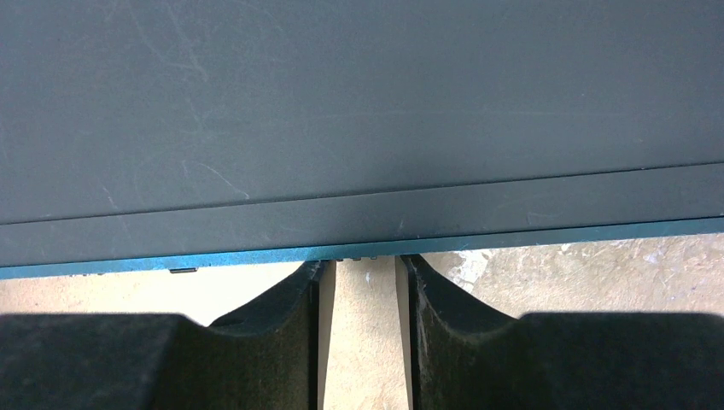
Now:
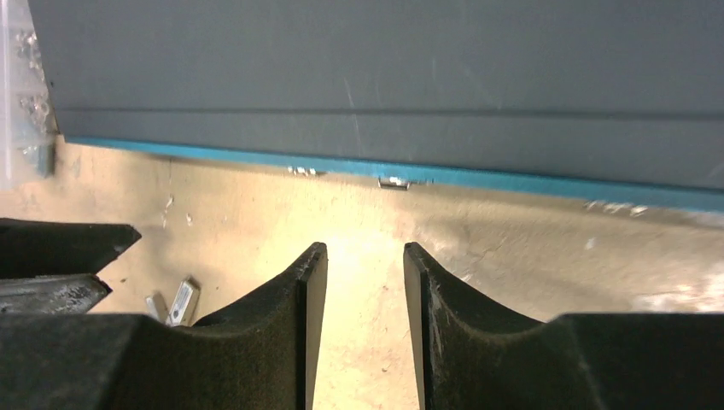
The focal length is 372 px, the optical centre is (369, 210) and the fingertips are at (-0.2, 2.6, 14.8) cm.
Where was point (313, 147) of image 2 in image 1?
[83, 252]
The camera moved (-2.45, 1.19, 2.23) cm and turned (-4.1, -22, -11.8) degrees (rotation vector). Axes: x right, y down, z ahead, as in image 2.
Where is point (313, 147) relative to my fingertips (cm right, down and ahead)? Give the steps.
Match in image 1: (83, 252)
Lens distortion: small
With the camera's turn undone = (83, 252) rotated by (4.1, 22, 11.8) degrees = (265, 184)
Disparity in x = 265 − 313 = -48 px
Pixels from centre = 265 − 369 = -104 px
Depth = (focal length × move right − pixels from centre × move ahead) / disparity = (372 × (-2.45) − (-104) × 2.23) / (-48) = (-911.4 − (-231.92)) / (-48) = -679.48 / (-48) = 14.2 cm
Right of the camera = (x − centre x) × depth / focal length = (313 − 369) × 14.2 / 372 = -2.1 cm
Down from the camera = (y − centre y) × depth / focal length = (147 − 210) × 14.2 / 372 = -2.4 cm
From the fingertips = (right, down, depth) − fingertips = (-2.1, -2.4, 14.2) − (-0.2, 2.6, 14.8) = (-1.9, -5.0, -0.6) cm
Is that point where the fingertips would close? no
